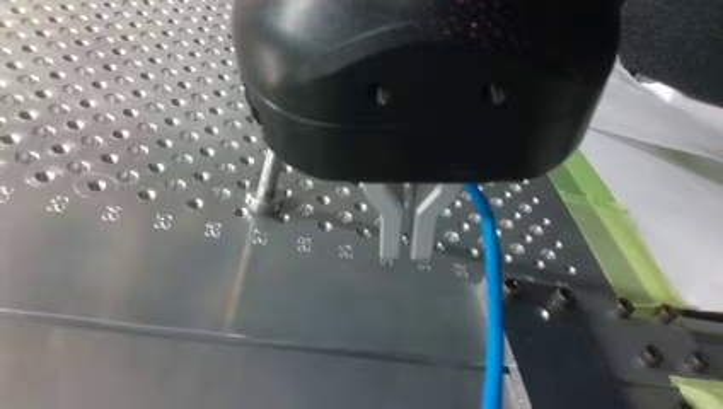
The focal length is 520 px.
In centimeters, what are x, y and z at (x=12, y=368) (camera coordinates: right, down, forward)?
(-10.6, 4.5, 15.5)

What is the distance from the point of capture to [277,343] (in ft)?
0.630

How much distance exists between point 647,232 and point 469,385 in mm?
214

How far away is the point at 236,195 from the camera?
24.4cm

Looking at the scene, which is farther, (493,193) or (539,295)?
(493,193)

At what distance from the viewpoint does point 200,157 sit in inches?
10.11

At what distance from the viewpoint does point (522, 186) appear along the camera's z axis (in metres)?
0.340

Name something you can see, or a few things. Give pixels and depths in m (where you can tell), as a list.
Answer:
- cable [491, 307]
- plain post [268, 181]: 0.235 m

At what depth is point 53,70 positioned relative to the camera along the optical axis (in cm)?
27.1

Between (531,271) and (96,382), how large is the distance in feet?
0.676

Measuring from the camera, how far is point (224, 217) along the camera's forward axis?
231mm

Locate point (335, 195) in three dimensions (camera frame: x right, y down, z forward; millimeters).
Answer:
(-17, -13, 269)

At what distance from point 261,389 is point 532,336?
0.405 feet

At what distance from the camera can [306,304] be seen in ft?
0.689

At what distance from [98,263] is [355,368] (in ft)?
0.339

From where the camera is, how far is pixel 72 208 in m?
0.208

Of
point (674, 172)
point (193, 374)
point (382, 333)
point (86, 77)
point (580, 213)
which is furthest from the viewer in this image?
point (674, 172)

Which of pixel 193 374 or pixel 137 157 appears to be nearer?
pixel 193 374
